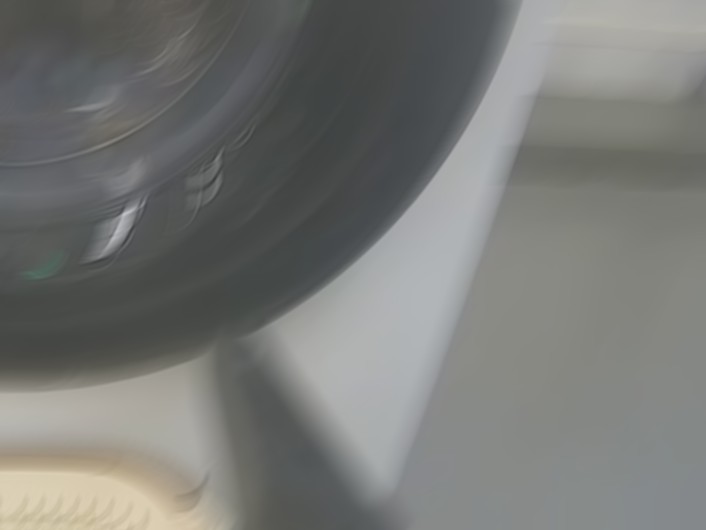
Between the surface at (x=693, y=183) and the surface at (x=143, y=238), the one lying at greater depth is the surface at (x=693, y=183).
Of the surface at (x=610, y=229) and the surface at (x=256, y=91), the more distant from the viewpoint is the surface at (x=610, y=229).
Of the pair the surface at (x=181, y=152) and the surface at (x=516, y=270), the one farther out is the surface at (x=516, y=270).
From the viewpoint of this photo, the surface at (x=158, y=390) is 53.9 cm away.
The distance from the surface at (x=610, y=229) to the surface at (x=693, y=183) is 25.6 cm.
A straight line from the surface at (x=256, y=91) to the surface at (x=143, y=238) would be 10.0 cm long.
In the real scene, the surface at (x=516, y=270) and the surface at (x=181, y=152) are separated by 73.1 cm, point to point.
